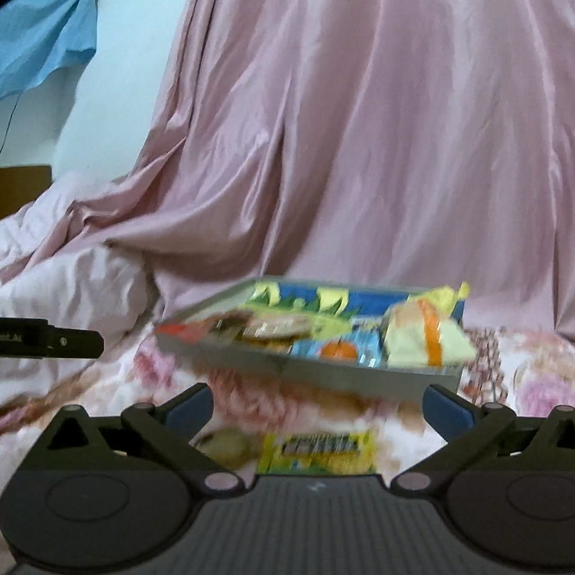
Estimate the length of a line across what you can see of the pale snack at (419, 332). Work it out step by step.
Physical span ≈ 7.0 cm
Endpoints: (384, 333), (463, 332)
Apparent span = √((463 − 384)² + (333 − 332)²) = 79 px
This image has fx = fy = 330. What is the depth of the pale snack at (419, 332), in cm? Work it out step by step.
Depth = focal length × physical span / apparent span = 330 × 7.0 / 79 = 29.2 cm
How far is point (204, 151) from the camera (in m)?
0.579
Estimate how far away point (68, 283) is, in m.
0.372
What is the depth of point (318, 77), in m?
0.492
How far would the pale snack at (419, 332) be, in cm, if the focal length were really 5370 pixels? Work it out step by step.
Depth = focal length × physical span / apparent span = 5370 × 7.0 / 79 = 475.8 cm
